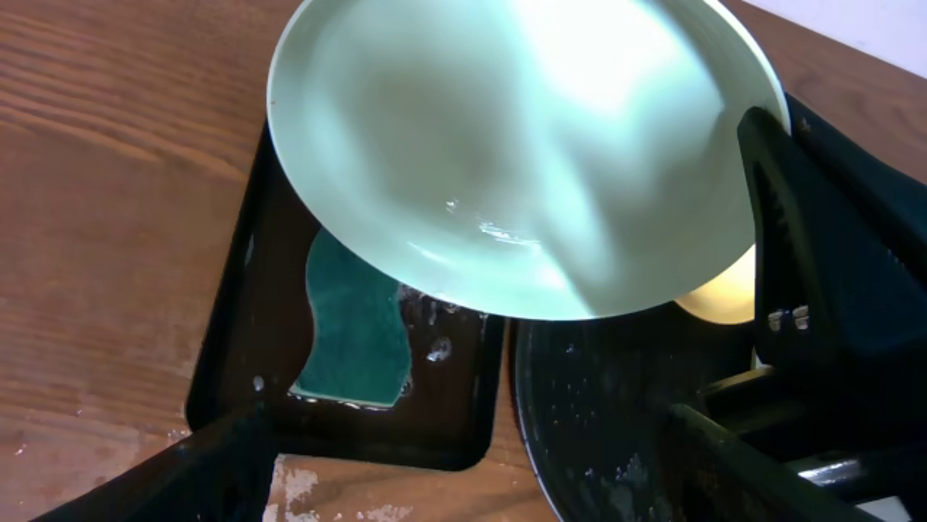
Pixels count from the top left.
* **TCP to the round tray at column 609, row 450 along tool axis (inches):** 8
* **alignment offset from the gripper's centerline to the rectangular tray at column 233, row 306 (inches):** left by 6; down by 4
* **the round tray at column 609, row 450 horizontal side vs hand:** right
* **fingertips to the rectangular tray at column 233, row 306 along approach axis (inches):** 8
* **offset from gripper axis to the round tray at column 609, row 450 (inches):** right by 4; down by 9
